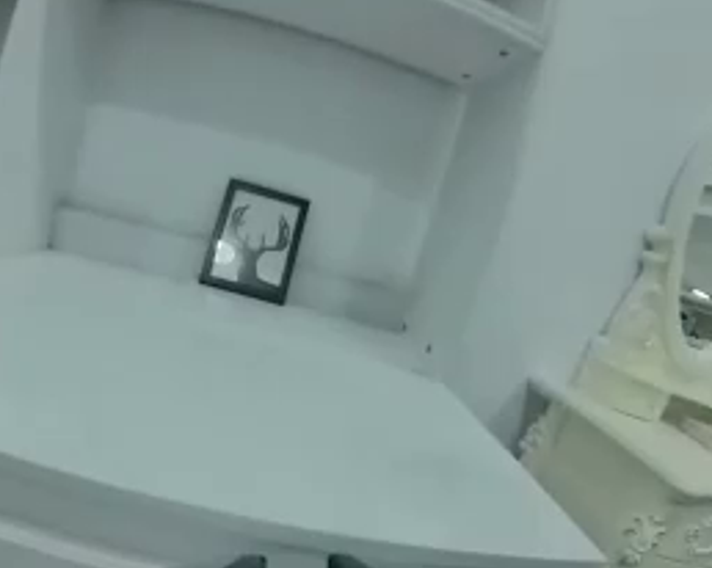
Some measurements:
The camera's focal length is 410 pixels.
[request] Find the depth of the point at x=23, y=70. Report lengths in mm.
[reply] That's 473 millimeters.
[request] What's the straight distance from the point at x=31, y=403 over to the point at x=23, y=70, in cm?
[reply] Just about 53.3 centimeters.
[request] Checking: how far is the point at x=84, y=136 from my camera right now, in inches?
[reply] Estimated at 27.1 inches.
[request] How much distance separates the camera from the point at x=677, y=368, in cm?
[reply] Looks like 102.1 centimeters.
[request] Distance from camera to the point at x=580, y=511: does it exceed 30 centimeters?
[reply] Yes
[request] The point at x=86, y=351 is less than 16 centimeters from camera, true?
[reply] No
